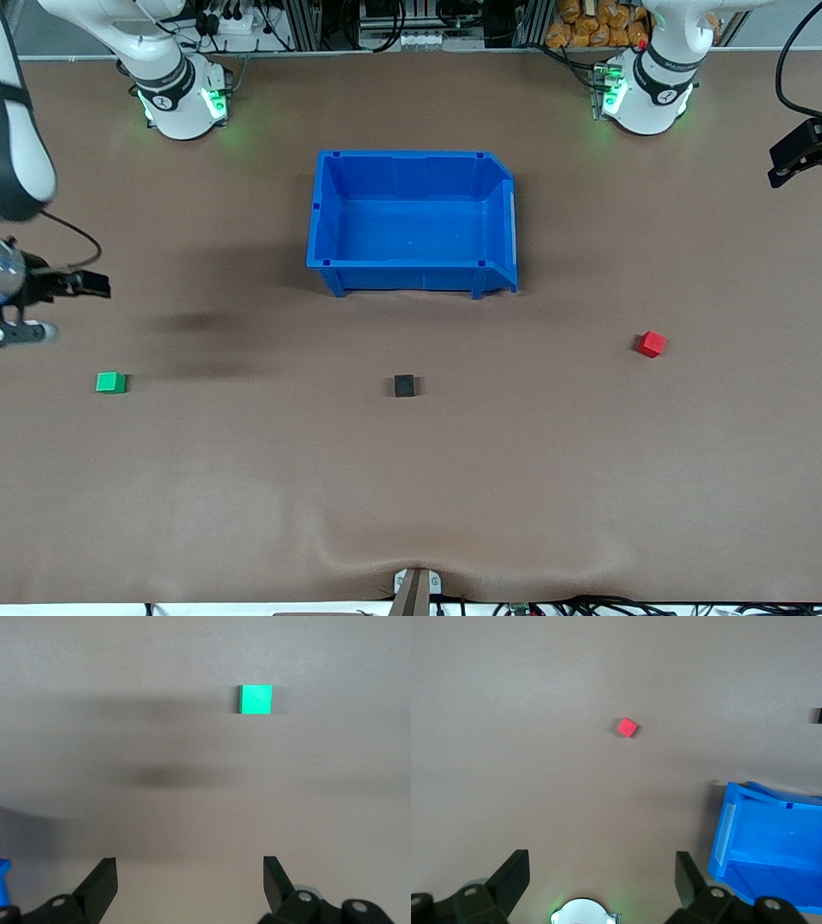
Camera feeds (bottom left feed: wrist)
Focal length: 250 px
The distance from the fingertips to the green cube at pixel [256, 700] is 21.4 cm.
